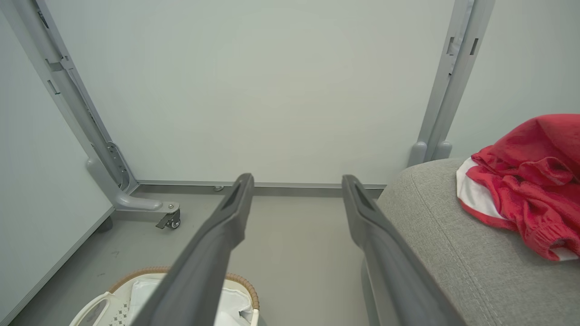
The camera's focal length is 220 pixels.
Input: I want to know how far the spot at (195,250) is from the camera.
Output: Approximately 69 mm.
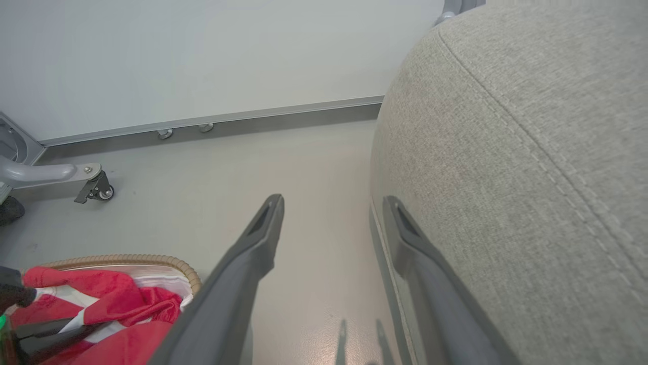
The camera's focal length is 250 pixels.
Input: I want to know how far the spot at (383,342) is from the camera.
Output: Approximately 344 mm.
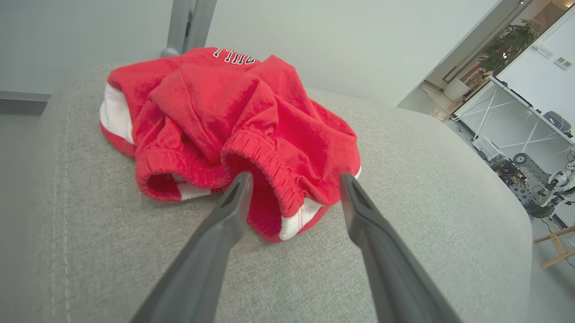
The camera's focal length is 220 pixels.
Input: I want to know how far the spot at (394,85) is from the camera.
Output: Approximately 971 mm.
